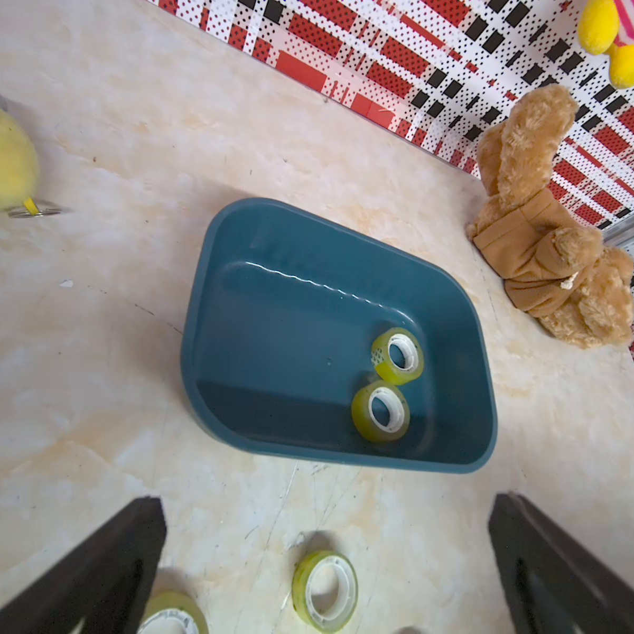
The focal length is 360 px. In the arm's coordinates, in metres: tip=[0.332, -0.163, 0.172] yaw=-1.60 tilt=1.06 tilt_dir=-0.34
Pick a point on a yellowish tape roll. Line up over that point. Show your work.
Yellowish tape roll: at (322, 562)
Where the gripper would land: (198, 521)
Gap right in the image ~ 0.079 m
Gap up in the image ~ -0.021 m
Image right, in the arm's axes = (cos(yaw), sin(yaw)) = (cos(-1.60), sin(-1.60)) = (-0.029, -1.000)
Image up, in the arm's axes = (-sin(yaw), cos(yaw)) = (1.000, -0.029)
Move = gap right * image right + gap up * image up = 0.079 * (-0.029, -1.000) + (-0.021) * (1.000, -0.029) = (-0.023, -0.078) m
New position = tip + move = (0.332, -0.163) + (-0.023, -0.078) = (0.309, -0.241) m
Length of the move = sqrt((-0.023)**2 + (-0.078)**2) = 0.081 m
Already lined up (within 0.02 m)? 0.081 >= 0.02, so no
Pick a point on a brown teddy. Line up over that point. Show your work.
Brown teddy: at (565, 276)
Where the gripper would land: (198, 521)
Gap right in the image ~ 0.359 m
Gap up in the image ~ 0.237 m
Image right, in the arm's axes = (cos(yaw), sin(yaw)) = (cos(-1.60), sin(-1.60)) = (-0.029, -1.000)
Image up, in the arm's axes = (-sin(yaw), cos(yaw)) = (1.000, -0.029)
Move = gap right * image right + gap up * image up = 0.359 * (-0.029, -1.000) + 0.237 * (1.000, -0.029) = (0.227, -0.366) m
New position = tip + move = (0.332, -0.163) + (0.227, -0.366) = (0.559, -0.529) m
Length of the move = sqrt(0.227**2 + (-0.366)**2) = 0.431 m
Already lined up (within 0.02 m)? 0.431 >= 0.02, so no
